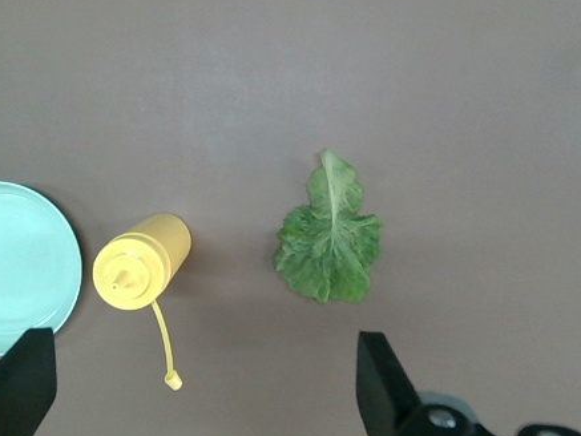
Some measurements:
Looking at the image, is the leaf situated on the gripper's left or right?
To grasp the leaf, the jaws have to slide right.

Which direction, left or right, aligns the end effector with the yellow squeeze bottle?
From the hand's current position, the yellow squeeze bottle is to the left.

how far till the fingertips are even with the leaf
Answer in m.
Along the tool axis, the leaf sits beyond the tool tip by 0.404 m.

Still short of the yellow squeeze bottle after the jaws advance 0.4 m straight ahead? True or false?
false

